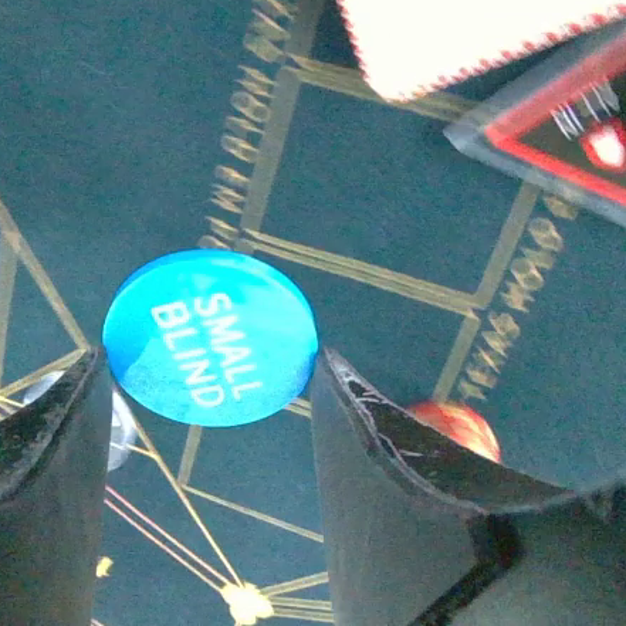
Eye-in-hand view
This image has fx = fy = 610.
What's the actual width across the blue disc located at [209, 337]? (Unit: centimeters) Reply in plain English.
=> The blue disc located at [209, 337] is roughly 4.8 centimeters across.
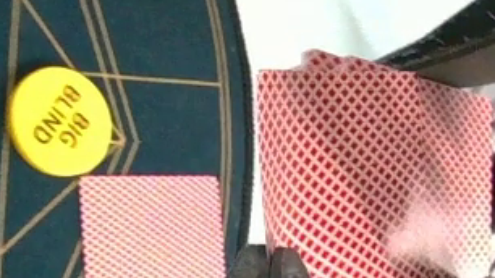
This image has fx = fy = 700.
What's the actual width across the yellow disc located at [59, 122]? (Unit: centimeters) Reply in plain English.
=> The yellow disc located at [59, 122] is roughly 5.1 centimeters across.
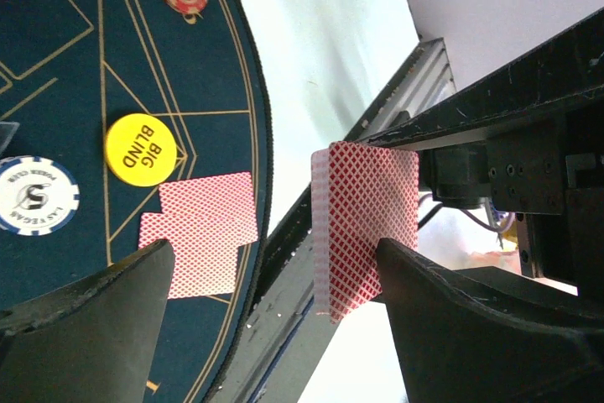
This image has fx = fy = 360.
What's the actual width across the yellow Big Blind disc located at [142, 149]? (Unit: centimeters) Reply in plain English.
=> The yellow Big Blind disc located at [142, 149] is roughly 5.1 centimeters across.
